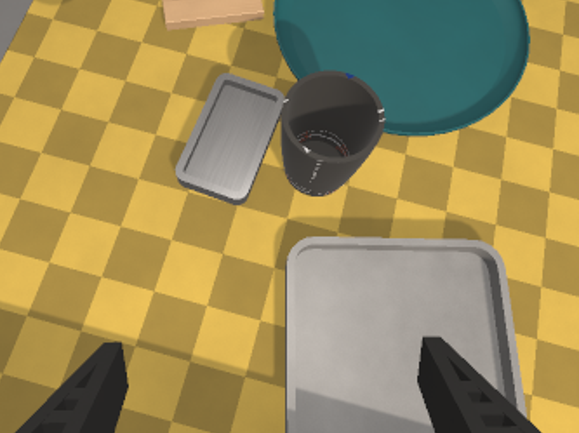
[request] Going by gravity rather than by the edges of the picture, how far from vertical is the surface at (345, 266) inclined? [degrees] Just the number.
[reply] 90
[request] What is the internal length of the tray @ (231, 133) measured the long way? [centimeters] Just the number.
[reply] 8.8
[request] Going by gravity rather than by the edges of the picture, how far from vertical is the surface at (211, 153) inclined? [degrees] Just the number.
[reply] 90
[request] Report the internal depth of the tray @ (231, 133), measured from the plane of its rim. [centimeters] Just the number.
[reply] 0.8
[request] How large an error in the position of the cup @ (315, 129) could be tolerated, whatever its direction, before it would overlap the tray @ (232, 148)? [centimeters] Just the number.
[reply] 1.4
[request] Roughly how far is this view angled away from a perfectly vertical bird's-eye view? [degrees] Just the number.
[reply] 18
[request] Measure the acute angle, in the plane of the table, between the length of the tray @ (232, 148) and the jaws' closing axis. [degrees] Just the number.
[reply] 69
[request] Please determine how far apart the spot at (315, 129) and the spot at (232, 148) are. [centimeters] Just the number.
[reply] 6.7
